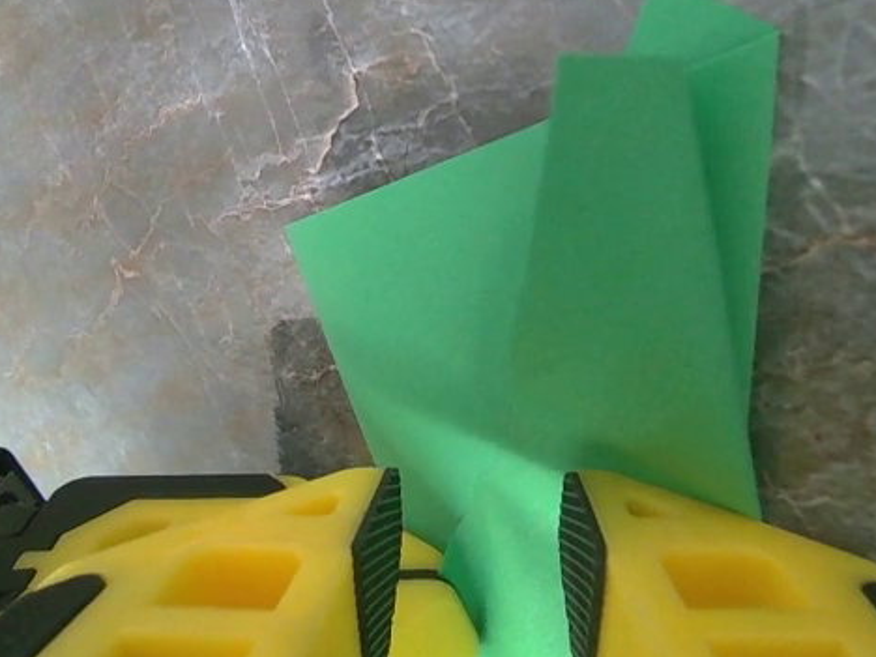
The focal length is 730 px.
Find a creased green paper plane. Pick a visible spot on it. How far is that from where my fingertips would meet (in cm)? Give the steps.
Where the fingertips would meet: at (484, 499), depth ≈ 9.3 cm
Creased green paper plane: at (538, 304), depth ≈ 8.6 cm
Forward = object depth - fingertip depth = 8.6 - 9.3 = -0.7 cm
Right of the fingertips ≈ 0.6 cm
Down from the fingertips ≈ -2.6 cm
Total distance = √(forward² + right² + down²) = √((-0.7)² + 0.6² + (-2.6)²) = 2.8 cm
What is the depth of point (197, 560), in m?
0.068
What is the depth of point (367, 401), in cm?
11.7
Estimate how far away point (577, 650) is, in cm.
8.7
